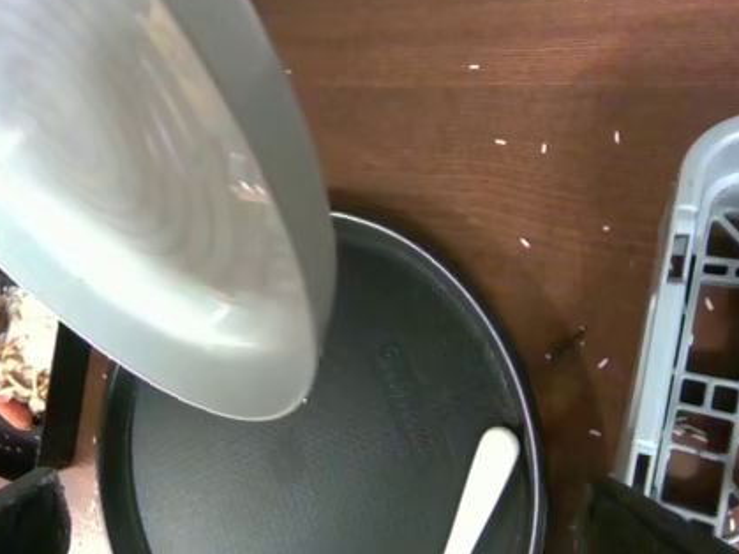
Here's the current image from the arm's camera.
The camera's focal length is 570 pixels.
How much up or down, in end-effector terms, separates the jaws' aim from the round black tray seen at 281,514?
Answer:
down: 24.3 centimetres
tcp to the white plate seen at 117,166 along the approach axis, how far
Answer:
roughly 8.6 centimetres
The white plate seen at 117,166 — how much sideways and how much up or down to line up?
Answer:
left: 5.5 centimetres, then up: 3.7 centimetres
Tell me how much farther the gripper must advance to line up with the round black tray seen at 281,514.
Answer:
roughly 23.4 centimetres
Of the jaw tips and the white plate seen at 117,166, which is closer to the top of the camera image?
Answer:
the white plate seen at 117,166
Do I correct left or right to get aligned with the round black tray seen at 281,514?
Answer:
left
